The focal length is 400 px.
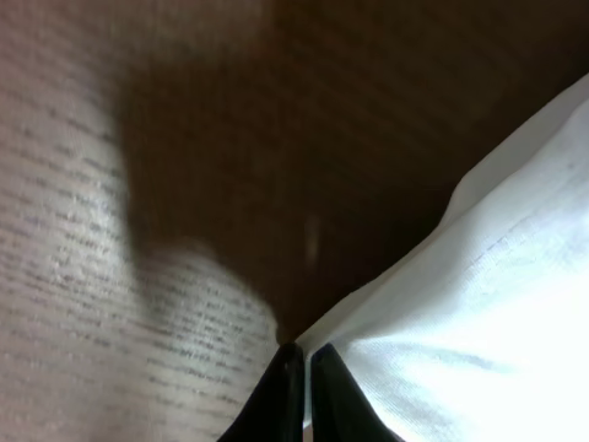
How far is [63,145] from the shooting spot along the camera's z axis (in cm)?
7.6

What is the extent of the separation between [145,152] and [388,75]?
5.0 centimetres

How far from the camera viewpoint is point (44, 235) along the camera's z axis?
83 mm

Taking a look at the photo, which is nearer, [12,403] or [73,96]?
[73,96]

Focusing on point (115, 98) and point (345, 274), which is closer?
point (115, 98)

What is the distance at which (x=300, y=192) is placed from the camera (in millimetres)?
86

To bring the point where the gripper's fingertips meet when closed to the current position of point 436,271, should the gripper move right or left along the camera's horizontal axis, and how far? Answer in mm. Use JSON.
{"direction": "right", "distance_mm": 32}

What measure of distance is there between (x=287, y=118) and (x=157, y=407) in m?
0.082

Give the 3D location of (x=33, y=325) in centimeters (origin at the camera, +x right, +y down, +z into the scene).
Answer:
(-5.9, 2.4, 9.1)

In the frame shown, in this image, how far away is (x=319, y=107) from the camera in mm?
79

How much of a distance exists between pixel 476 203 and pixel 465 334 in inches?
1.40

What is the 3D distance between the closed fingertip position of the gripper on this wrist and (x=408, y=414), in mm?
41

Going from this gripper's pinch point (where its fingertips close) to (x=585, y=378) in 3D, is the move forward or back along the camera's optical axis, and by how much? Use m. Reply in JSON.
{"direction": "forward", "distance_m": 0.020}

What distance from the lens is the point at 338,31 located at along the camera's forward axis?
0.241 feet

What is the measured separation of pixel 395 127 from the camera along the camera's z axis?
0.271 ft

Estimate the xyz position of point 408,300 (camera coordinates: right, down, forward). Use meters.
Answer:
(0.028, 0.019, 0.096)

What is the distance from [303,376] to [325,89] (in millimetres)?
59

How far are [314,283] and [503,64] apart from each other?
62mm

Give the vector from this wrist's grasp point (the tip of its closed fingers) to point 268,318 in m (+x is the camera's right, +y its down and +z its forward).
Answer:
(-0.009, -0.010, 0.003)

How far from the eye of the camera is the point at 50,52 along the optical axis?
6.9cm

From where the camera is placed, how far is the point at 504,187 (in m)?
0.088

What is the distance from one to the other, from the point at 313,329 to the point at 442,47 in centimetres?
7.0

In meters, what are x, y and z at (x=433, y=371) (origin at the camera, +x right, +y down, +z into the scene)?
(0.038, 0.041, 0.106)

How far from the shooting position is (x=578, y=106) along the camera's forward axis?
0.082 meters
